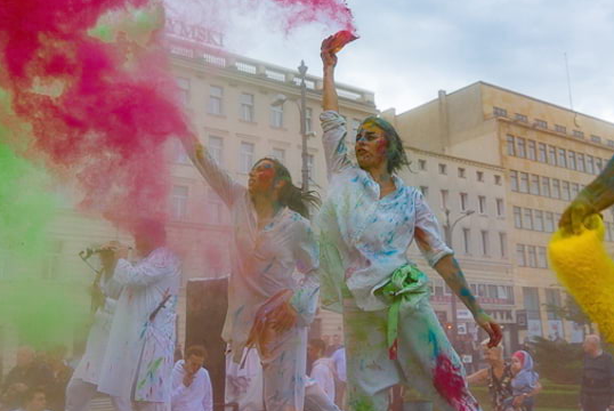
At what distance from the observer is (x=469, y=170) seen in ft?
152

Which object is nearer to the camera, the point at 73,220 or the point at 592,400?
the point at 73,220

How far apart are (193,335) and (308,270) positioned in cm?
341

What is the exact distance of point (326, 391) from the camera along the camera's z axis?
8.72 meters

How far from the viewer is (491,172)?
1853 inches

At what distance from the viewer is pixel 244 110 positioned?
19338mm

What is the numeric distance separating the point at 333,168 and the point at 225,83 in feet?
29.2

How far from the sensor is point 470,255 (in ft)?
147

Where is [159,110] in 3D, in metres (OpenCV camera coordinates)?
(-1.33, -0.86, 5.30)

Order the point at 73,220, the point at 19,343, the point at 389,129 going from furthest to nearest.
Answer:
the point at 19,343 > the point at 73,220 > the point at 389,129

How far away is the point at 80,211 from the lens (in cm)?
628

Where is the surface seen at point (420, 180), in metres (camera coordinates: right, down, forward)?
(8.36, -1.82, 42.79)

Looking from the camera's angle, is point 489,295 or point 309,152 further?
point 489,295

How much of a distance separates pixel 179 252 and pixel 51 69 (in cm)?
211

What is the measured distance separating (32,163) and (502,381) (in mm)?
5693

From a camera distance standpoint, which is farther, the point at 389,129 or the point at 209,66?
the point at 209,66

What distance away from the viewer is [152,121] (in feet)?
17.3

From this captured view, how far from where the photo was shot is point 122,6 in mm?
5272

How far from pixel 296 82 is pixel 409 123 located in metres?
36.9

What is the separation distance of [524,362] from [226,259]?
425 cm

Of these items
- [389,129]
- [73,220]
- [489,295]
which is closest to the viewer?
[389,129]

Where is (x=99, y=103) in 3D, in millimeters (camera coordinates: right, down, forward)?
(-1835, -911, 5244)

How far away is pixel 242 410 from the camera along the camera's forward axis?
7.43 metres
